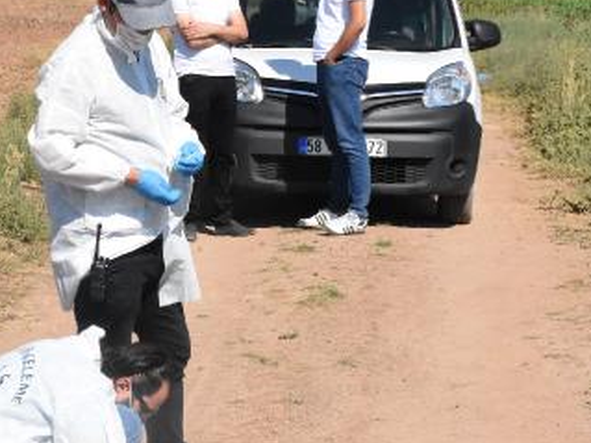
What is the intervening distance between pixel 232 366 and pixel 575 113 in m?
9.15

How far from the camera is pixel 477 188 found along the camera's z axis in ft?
48.6

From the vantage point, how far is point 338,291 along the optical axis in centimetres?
1032

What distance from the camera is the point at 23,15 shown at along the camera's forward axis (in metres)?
52.2

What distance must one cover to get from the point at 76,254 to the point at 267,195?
7784 millimetres

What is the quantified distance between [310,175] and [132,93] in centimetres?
658

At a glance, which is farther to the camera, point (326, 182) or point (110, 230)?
point (326, 182)

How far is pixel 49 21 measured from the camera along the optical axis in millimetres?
48929

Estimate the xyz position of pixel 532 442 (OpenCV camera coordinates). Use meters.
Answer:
(1.00, 0.93, 7.20)

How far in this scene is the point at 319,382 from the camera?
8.29m

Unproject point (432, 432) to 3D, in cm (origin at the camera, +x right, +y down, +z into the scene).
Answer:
(59, 92, 739)

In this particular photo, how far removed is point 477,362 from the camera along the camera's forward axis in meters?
8.66

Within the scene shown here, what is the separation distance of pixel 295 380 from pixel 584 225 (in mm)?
4739

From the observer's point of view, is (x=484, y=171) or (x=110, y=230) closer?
(x=110, y=230)

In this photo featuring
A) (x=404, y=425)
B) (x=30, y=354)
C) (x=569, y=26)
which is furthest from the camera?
(x=569, y=26)

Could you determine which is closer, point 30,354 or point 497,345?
point 30,354

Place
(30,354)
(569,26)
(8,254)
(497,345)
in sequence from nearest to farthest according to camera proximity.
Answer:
(30,354), (497,345), (8,254), (569,26)

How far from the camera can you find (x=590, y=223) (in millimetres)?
12530

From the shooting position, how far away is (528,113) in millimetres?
20089

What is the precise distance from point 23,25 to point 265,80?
34.5 meters

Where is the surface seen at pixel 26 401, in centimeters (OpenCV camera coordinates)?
(-82, 55, 516)

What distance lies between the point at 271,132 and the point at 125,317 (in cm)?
642

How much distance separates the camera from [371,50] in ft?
42.3
